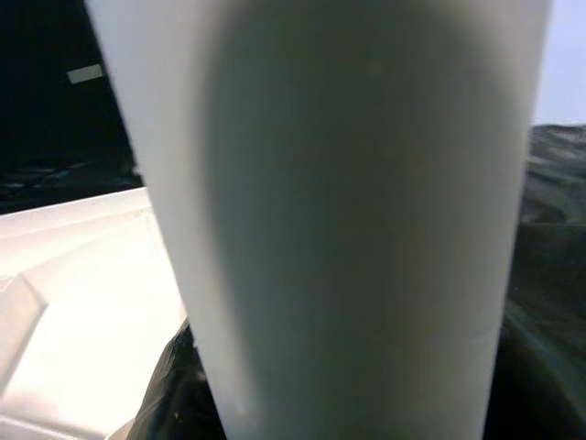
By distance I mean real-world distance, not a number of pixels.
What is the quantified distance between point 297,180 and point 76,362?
0.237m

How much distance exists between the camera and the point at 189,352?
0.065 meters

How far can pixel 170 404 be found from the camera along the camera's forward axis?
0.060 meters

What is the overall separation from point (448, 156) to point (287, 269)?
26mm

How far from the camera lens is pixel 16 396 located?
20.0 centimetres

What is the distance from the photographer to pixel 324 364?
0.053m

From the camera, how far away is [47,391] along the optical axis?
0.203 metres

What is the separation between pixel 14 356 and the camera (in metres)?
0.222

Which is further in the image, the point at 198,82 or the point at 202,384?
the point at 202,384

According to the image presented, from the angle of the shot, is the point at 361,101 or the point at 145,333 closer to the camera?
the point at 361,101

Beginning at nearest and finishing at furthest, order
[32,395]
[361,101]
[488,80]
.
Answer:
1. [361,101]
2. [488,80]
3. [32,395]

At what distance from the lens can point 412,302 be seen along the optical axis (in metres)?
0.051

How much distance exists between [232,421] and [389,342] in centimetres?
3.1

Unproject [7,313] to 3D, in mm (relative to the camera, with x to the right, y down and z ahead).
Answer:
(-194, 66, 251)

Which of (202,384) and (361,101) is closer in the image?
(361,101)

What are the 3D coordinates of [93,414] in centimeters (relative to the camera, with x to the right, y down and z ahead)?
(-10.3, 10.2, 19.0)

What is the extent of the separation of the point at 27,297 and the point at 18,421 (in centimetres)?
10.3

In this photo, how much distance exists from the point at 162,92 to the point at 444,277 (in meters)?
0.046

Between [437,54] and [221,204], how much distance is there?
0.031 m

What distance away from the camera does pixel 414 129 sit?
1.74 inches

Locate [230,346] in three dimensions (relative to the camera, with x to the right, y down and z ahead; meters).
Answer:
(-0.010, 0.020, 0.056)

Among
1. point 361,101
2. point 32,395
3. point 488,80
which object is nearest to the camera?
point 361,101

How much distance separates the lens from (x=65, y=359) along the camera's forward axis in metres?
0.222
